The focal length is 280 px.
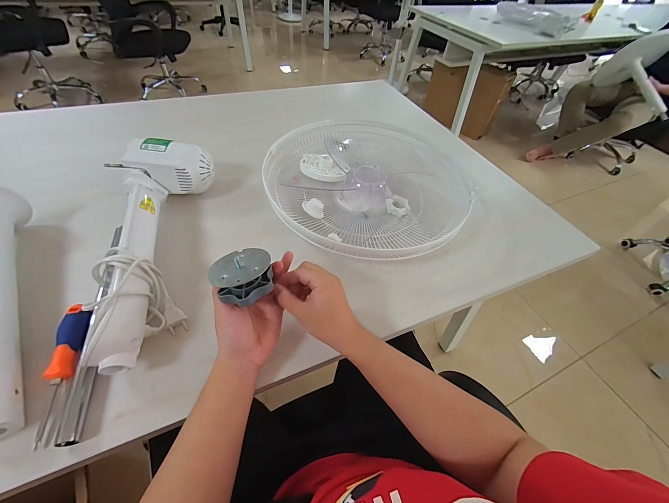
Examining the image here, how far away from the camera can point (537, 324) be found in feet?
4.671

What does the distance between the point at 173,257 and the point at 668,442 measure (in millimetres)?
1853

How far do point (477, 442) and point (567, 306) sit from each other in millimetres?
1551

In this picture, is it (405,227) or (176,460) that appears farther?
(405,227)

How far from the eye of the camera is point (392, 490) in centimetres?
30.2

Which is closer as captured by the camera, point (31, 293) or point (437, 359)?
point (31, 293)

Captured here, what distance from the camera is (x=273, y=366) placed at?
415 mm

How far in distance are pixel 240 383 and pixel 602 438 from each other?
1.688 metres

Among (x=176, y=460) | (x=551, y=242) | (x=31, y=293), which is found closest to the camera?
(x=176, y=460)

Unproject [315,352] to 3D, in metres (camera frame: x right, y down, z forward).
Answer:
(-0.028, 0.148, 0.419)

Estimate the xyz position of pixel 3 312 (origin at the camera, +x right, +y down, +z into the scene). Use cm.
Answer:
(-46.1, 8.5, 39.5)

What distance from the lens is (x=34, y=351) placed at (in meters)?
0.405

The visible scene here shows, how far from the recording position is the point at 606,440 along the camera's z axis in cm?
122.8

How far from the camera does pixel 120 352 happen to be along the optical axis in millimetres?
362

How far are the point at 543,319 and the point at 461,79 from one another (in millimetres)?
1942

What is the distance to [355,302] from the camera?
540mm

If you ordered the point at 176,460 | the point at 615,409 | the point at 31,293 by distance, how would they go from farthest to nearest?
the point at 615,409, the point at 31,293, the point at 176,460

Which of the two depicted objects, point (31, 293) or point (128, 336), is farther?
point (31, 293)

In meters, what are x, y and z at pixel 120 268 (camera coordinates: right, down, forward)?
(-0.309, 0.024, 0.410)

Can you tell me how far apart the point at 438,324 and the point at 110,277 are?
123.5 centimetres

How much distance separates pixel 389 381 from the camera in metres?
0.371

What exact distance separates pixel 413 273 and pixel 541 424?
3.923 feet

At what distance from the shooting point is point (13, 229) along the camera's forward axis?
0.510m
